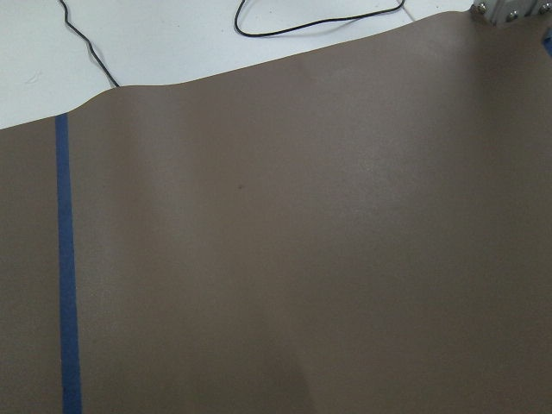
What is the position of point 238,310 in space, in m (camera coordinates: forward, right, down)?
(0.233, -0.022, 0.058)

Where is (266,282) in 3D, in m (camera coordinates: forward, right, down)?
(0.240, -0.006, 0.044)

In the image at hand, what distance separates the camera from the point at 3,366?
22.3 cm

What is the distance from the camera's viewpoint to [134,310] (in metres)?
0.236

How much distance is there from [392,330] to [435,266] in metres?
0.048

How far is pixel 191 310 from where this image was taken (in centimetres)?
23.4

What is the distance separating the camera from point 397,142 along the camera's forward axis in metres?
0.288

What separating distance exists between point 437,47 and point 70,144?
305 millimetres

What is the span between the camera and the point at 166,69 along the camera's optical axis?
1.627 feet

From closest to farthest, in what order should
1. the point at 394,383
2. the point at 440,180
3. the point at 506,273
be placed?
the point at 394,383, the point at 506,273, the point at 440,180

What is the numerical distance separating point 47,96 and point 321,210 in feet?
1.315

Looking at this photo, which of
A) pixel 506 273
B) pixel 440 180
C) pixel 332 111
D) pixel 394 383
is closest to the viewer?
pixel 394 383

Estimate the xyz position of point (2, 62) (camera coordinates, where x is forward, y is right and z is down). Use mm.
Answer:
(521, -358, -192)

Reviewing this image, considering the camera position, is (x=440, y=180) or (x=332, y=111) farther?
(x=332, y=111)

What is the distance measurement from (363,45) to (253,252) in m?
0.210

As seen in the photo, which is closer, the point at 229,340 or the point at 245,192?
the point at 229,340

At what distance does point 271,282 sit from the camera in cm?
24.0

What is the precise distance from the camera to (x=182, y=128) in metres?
0.305

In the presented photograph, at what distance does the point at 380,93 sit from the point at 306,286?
168mm

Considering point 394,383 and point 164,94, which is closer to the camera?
point 394,383

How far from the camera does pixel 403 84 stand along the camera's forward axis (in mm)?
317

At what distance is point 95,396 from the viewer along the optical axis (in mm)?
213

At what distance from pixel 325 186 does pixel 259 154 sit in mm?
54
